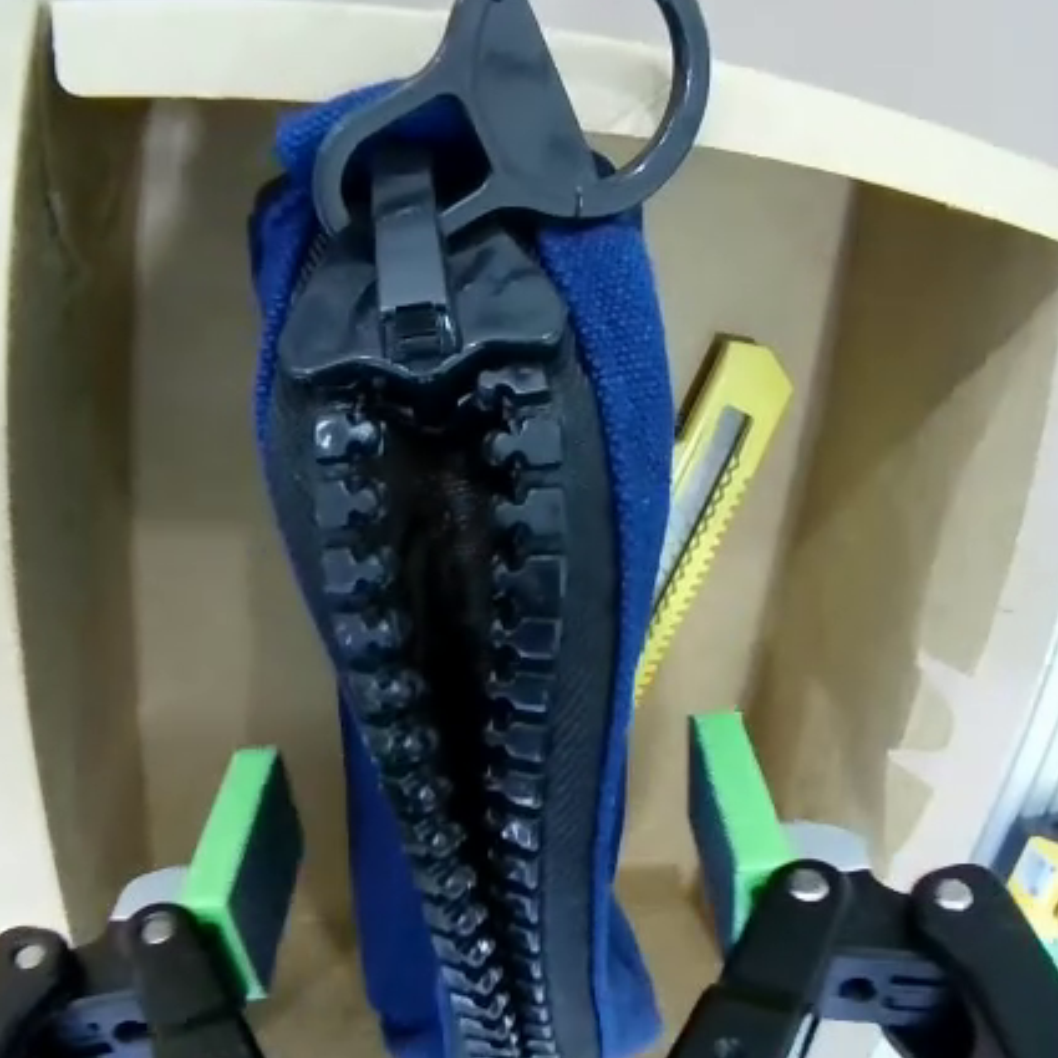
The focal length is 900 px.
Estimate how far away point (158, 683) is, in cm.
22.8
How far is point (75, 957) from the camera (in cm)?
9.5
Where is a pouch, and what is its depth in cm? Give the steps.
Position in the image: (476, 653)
Endpoints: (270, 488), (665, 509)
Apparent size = sqrt((665 - 270)^2 + (509 - 488)^2) = 396 px
Actual size ≈ 5.1 cm
Depth = focal length * actual size / apparent size = 900 * 5.1 / 396 = 11.6 cm
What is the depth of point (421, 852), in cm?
12.1
